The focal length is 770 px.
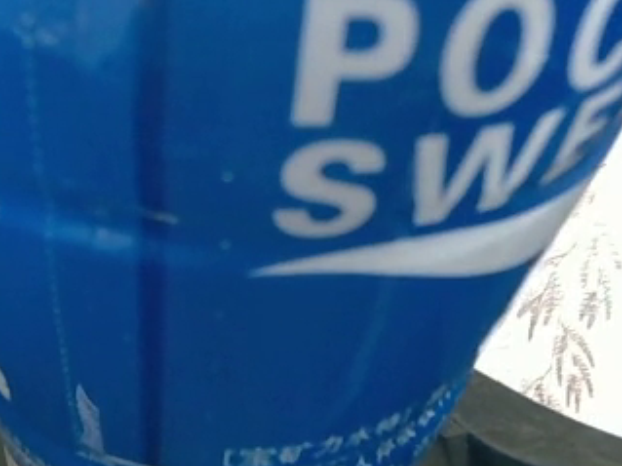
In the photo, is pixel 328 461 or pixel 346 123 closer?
pixel 346 123

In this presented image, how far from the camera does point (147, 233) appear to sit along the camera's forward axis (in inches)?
1.88

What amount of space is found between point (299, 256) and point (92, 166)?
1.5 cm

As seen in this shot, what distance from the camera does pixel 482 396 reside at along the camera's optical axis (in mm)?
95

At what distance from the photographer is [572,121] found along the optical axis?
55mm

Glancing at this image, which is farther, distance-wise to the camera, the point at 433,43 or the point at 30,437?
the point at 30,437

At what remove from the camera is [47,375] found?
0.06m

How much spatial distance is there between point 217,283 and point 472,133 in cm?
1.9

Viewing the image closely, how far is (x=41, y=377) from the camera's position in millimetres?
59

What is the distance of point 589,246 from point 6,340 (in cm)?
23.6

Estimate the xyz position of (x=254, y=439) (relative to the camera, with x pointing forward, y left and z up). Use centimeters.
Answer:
(6.1, 0.5, -1.6)

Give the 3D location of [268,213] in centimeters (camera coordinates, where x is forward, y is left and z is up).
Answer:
(4.8, 0.3, 0.1)

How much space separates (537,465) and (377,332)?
2.0cm

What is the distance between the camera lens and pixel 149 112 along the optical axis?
43mm

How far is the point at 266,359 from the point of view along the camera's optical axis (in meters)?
0.06

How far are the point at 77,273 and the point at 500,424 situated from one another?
5.3 centimetres

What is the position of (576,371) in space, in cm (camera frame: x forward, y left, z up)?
(25.3, -8.1, -4.3)

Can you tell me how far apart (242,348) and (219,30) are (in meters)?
0.02

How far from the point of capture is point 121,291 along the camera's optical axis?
5.1cm

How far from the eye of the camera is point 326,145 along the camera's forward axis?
46 mm

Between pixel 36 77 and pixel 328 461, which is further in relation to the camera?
pixel 328 461
